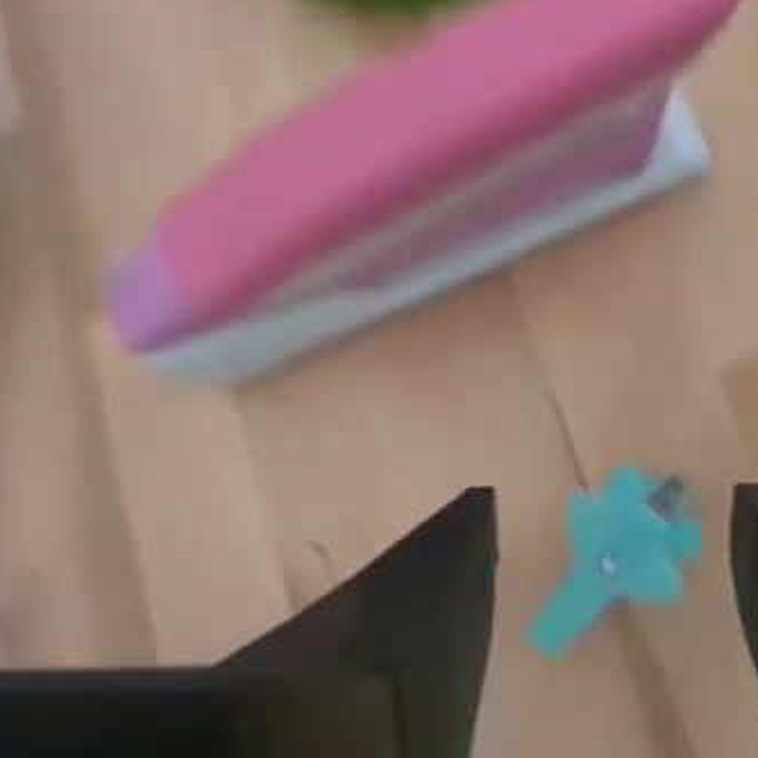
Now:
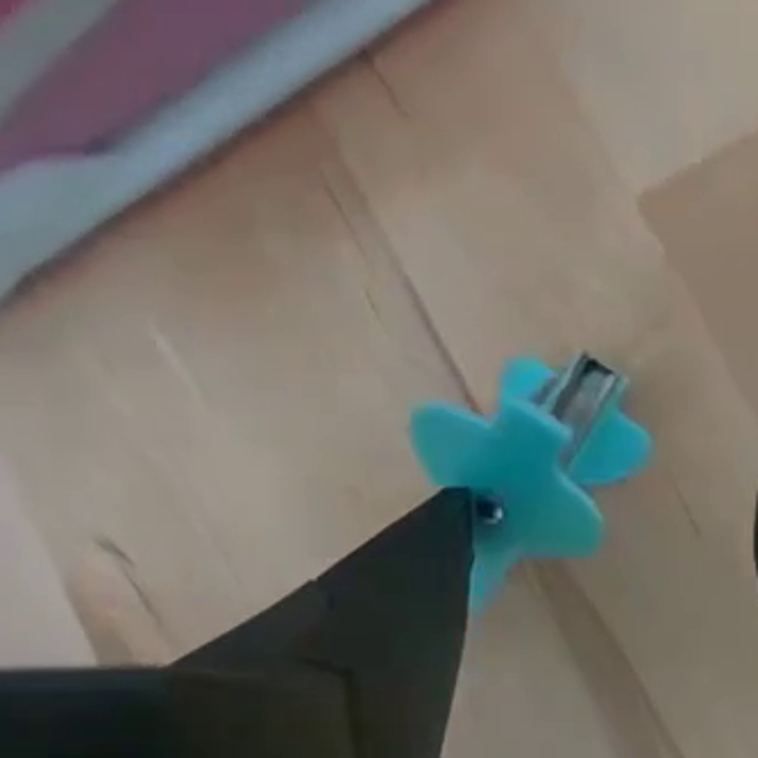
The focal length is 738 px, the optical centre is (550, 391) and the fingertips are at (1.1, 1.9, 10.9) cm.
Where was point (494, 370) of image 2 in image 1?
[607, 475]
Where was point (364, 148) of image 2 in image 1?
[538, 308]
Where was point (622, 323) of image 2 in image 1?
[700, 456]
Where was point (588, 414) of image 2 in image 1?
[671, 513]
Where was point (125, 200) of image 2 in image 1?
[386, 315]
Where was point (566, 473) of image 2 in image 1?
[662, 553]
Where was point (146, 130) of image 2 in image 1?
[407, 276]
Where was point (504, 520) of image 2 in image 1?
[620, 577]
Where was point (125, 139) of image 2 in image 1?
[395, 281]
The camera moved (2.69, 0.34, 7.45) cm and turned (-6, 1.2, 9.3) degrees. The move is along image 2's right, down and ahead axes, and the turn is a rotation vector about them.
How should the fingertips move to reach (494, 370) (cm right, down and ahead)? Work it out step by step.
Match in image 1: (607, 475)
Lens distortion: small
Corrected for the turn = (607, 475) rotated by (6, -1.2, -9.3) degrees = (598, 389)
Disparity in x = 598 − 494 = 104 px
Pixels from centre = 598 − 550 = 48 px
Depth = (focal length × move right − pixels from centre × move ahead) ÷ disparity = (738 × 2.69 − 48 × 7.45) ÷ 104 = (1985.22 − 357.6) ÷ 104 = 1627.62 ÷ 104 = 15.7 cm
Right of the camera = (x − centre x) × depth ÷ focal length = (494 − 550) × 15.7 ÷ 738 = -1.2 cm
Down from the camera = (y − centre y) × depth ÷ focal length = (370 − 391) × 15.7 ÷ 738 = -0.4 cm
Offset = (right, down, depth) − fingertips = (-1.2, -0.4, 15.7) − (1.1, 1.9, 10.9) = (-2.3, -2.3, 4.8) cm
If I closed now, would that point be between the fingertips? no
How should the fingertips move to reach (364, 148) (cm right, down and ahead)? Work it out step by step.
Match in image 1: (538, 308)
Lens distortion: small
Corrected for the turn = (538, 308) rotated by (6, -1.2, -9.3) degrees = (502, 233)
Disparity in x = 502 − 364 = 138 px
Pixels from centre = 502 − 550 = -48 px
Depth = (focal length × move right − pixels from centre × move ahead) ÷ disparity = (738 × 2.69 − (-48) × 7.45) ÷ 138 = (1985.22 − (-357.6)) ÷ 138 = 2342.82 ÷ 138 = 17.0 cm
Right of the camera = (x − centre x) × depth ÷ focal length = (364 − 550) × 17.0 ÷ 738 = -4.3 cm
Down from the camera = (y − centre y) × depth ÷ focal length = (148 − 391) × 17.0 ÷ 738 = -5.6 cm
Offset = (right, down, depth) − fingertips = (-4.3, -5.6, 17.0) − (1.1, 1.9, 10.9) = (-5.4, -7.5, 6.1) cm
If I closed now, would that point be between the fingertips? no
